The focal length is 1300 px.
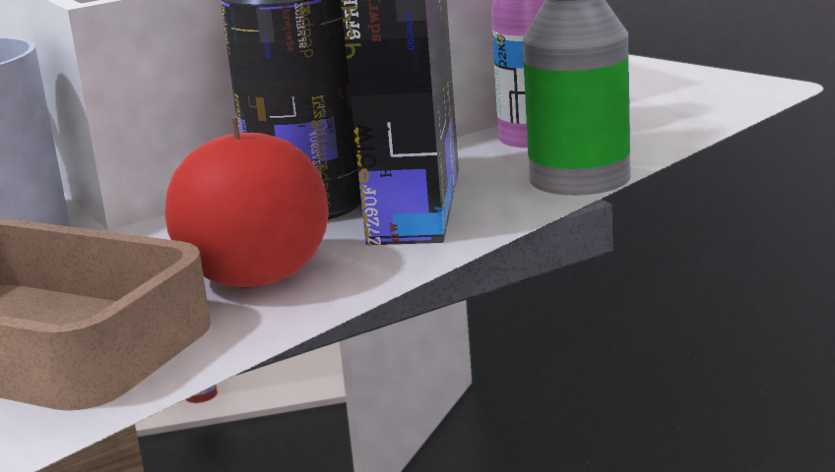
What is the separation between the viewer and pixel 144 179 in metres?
0.703

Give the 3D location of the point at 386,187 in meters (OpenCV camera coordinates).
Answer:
(-0.015, -0.024, 0.638)

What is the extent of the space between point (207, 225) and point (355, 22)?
11.9cm

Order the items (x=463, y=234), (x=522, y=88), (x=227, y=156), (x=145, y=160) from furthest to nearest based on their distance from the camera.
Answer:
(x=522, y=88)
(x=145, y=160)
(x=463, y=234)
(x=227, y=156)

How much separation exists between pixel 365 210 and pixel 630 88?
29.2 centimetres

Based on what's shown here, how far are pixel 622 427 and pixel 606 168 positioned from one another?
140.2cm

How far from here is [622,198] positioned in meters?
2.942

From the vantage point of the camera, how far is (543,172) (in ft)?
2.292

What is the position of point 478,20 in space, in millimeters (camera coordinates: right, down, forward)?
(36, -130, 786)

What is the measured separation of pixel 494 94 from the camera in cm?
80.8

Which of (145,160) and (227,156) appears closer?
(227,156)

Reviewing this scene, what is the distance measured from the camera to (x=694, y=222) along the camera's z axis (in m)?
2.776

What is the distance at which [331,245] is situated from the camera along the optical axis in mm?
656

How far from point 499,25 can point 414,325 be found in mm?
1233

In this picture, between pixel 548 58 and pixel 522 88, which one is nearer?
pixel 548 58

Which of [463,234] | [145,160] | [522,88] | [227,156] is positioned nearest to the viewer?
[227,156]

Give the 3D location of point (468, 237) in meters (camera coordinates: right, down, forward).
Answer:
(0.025, 0.001, 0.651)

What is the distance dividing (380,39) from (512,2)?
158mm

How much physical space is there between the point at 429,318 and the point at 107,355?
1.502 m

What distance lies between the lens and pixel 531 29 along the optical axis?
2.239 feet

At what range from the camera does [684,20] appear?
4.437 m

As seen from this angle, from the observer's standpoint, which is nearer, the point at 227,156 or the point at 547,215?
the point at 227,156

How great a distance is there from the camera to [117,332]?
0.519 meters
